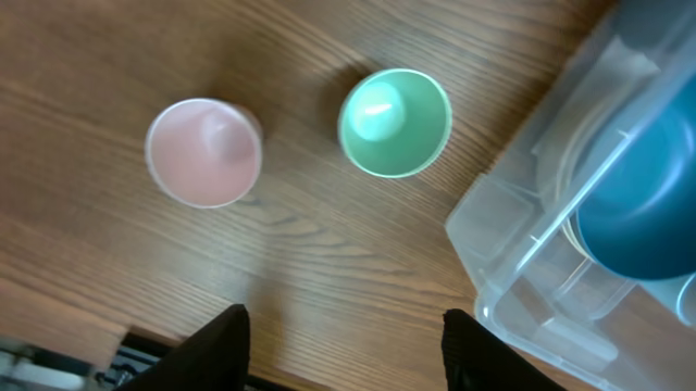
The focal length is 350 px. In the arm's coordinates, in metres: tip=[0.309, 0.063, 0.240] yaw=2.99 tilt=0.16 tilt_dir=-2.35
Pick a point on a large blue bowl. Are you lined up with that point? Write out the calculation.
Large blue bowl: at (636, 213)
Spot straight below the gripper: (322, 147)
Offset right in the picture ≈ 0.304 m
Offset up in the picture ≈ -0.059 m
Picture right, in the arm's axes = (cos(yaw), sin(yaw)) = (cos(2.99), sin(2.99)) = (-0.989, 0.151)
Picture up, in the arm's axes = (-sin(yaw), cos(yaw)) = (-0.151, -0.989)
Move = offset right * picture right + offset up * picture up = 0.304 * (-0.989, 0.151) + (-0.059) * (-0.151, -0.989) = (-0.292, 0.104) m
Goal = tip + move = (0.309, 0.063) + (-0.292, 0.104) = (0.017, 0.167) m
Distance to move = sqrt((-0.292)^2 + 0.104^2) = 0.310 m
Lined up (within 0.02 m)? 0.310 >= 0.02, so no
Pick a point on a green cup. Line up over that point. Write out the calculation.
Green cup: at (395, 120)
Spot straight below the gripper: (322, 147)
Offset right in the picture ≈ 0.066 m
Offset up in the picture ≈ 0.026 m
Picture right, in the arm's axes = (cos(yaw), sin(yaw)) = (cos(2.99), sin(2.99)) = (-0.989, 0.151)
Picture up, in the arm's axes = (-sin(yaw), cos(yaw)) = (-0.151, -0.989)
Move = offset right * picture right + offset up * picture up = 0.066 * (-0.989, 0.151) + 0.026 * (-0.151, -0.989) = (-0.069, -0.016) m
Goal = tip + move = (0.309, 0.063) + (-0.069, -0.016) = (0.240, 0.047) m
Distance to move = sqrt((-0.069)^2 + (-0.016)^2) = 0.071 m
Lined up to begin with (within 0.02 m)? 0.071 >= 0.02, so no
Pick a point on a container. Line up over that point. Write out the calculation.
Container: at (518, 211)
Spot straight below the gripper: (322, 147)
Offset right in the picture ≈ 0.173 m
Offset up in the picture ≈ -0.049 m
Picture right, in the arm's axes = (cos(yaw), sin(yaw)) = (cos(2.99), sin(2.99)) = (-0.989, 0.151)
Picture up, in the arm's axes = (-sin(yaw), cos(yaw)) = (-0.151, -0.989)
Move = offset right * picture right + offset up * picture up = 0.173 * (-0.989, 0.151) + (-0.049) * (-0.151, -0.989) = (-0.164, 0.075) m
Goal = tip + move = (0.309, 0.063) + (-0.164, 0.075) = (0.145, 0.138) m
Distance to move = sqrt((-0.164)^2 + 0.075^2) = 0.180 m
Lined up to begin with (within 0.02 m)? 0.180 >= 0.02, so no
